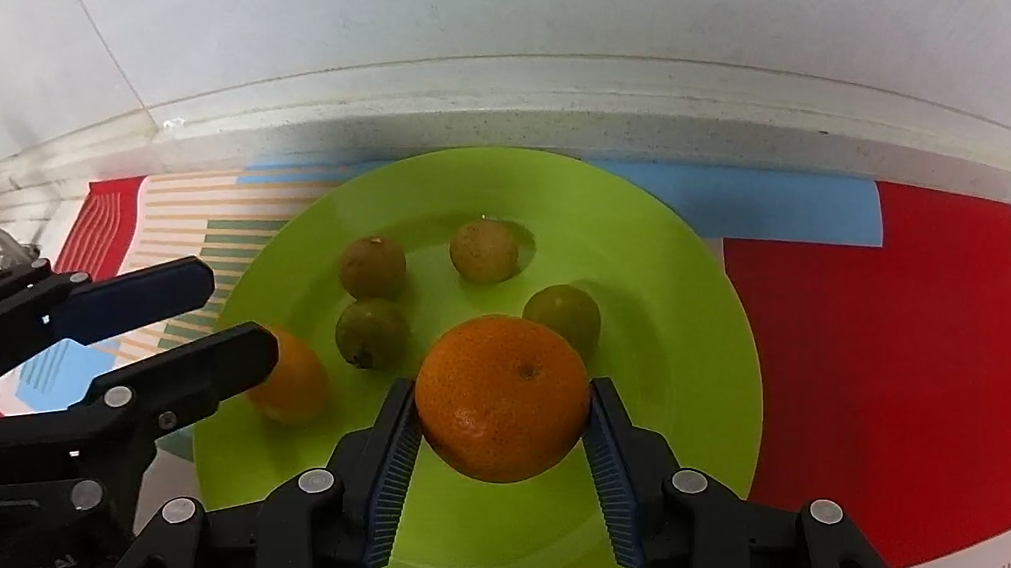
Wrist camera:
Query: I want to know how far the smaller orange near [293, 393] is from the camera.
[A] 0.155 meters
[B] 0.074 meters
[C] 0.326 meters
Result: A
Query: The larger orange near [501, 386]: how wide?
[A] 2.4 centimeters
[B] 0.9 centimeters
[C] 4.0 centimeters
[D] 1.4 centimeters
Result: C
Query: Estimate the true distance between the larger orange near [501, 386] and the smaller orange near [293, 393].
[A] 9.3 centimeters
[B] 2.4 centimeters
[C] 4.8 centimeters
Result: A
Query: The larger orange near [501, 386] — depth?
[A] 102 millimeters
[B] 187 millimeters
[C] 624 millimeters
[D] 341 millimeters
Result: A
